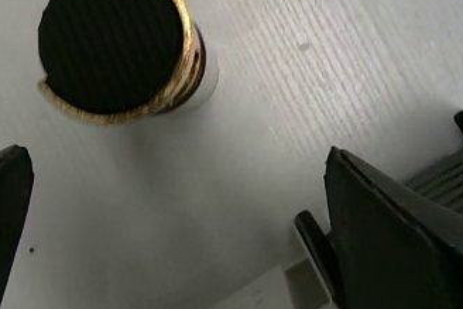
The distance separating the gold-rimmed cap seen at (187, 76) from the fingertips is 23 mm.
